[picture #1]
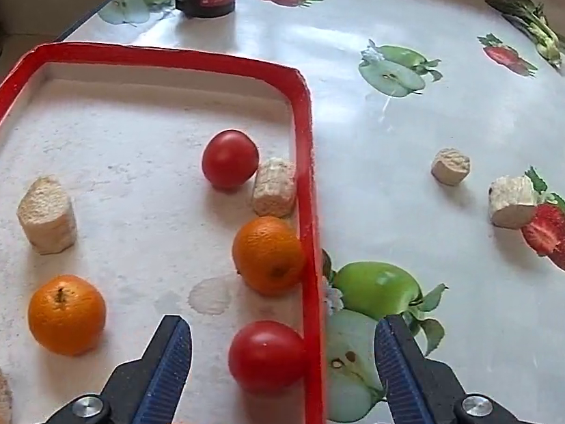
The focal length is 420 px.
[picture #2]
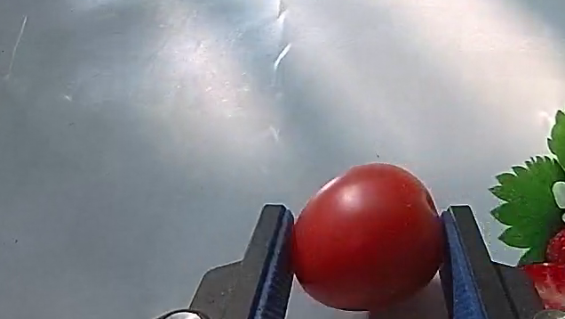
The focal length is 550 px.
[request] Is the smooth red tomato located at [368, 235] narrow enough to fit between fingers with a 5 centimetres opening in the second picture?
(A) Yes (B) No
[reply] A
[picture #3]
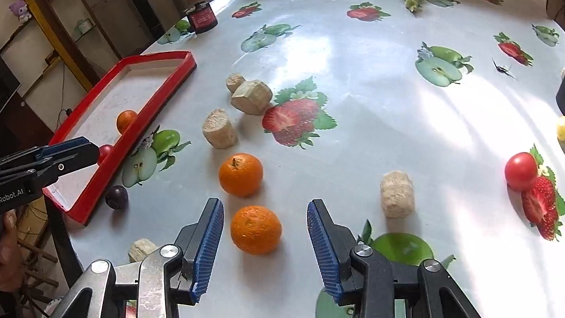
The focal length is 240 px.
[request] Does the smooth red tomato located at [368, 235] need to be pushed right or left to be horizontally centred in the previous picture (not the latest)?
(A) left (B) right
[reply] A
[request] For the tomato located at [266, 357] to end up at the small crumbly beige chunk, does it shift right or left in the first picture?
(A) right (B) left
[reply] B
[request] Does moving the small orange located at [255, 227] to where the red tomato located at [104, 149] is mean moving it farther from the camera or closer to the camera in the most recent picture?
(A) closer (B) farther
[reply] B
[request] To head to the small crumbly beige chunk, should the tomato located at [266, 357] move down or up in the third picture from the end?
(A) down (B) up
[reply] B
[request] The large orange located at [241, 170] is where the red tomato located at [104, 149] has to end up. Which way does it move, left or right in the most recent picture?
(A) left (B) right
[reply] B
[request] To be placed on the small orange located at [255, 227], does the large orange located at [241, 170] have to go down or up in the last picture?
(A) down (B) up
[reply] A
